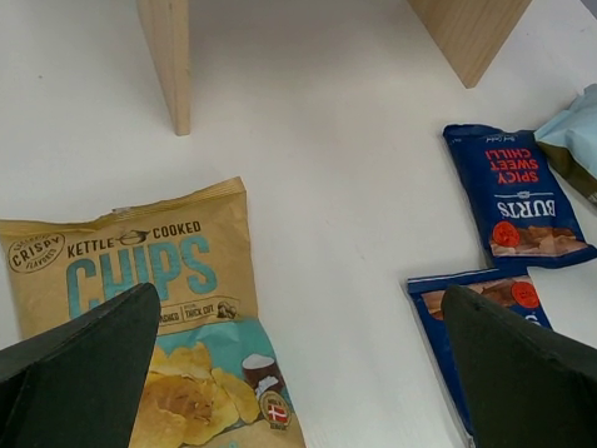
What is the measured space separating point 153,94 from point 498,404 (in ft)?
1.72

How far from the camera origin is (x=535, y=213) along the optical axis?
0.53m

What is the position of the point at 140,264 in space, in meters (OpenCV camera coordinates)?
(-0.123, 0.032, 0.382)

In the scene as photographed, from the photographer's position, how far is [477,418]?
4.72 inches

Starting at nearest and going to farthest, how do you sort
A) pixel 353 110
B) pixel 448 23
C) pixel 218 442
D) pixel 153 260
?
pixel 218 442 → pixel 153 260 → pixel 353 110 → pixel 448 23

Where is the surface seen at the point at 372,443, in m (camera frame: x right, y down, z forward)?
(0.063, 0.186, 0.405)

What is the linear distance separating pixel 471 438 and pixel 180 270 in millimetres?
289

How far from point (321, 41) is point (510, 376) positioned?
1.981ft

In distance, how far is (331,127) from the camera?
1.876ft

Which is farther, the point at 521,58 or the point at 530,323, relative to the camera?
the point at 521,58

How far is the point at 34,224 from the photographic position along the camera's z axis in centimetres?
41.0

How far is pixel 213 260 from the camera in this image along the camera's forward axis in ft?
1.29

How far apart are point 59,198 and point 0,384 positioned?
438 mm

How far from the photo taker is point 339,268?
48.2 cm

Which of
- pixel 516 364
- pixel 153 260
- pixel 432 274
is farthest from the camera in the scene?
pixel 432 274

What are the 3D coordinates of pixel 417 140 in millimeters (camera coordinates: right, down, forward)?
(143, -100, 584)

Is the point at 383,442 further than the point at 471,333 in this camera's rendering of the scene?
Yes

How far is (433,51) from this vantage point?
2.204 ft

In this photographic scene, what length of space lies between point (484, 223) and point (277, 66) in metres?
0.31

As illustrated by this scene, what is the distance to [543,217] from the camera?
53.0 cm

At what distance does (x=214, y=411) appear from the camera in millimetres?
331

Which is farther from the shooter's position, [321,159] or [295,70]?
[295,70]

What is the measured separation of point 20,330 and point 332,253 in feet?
0.91
